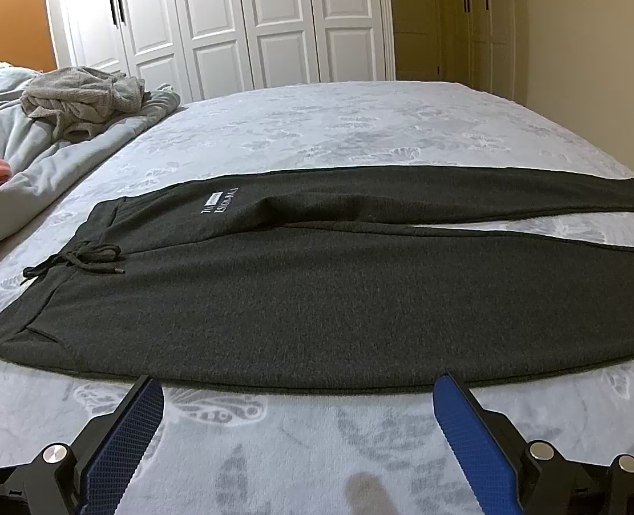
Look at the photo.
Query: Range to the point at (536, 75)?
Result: 2.114 meters
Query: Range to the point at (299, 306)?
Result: 0.265 meters
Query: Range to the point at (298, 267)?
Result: 0.305 meters
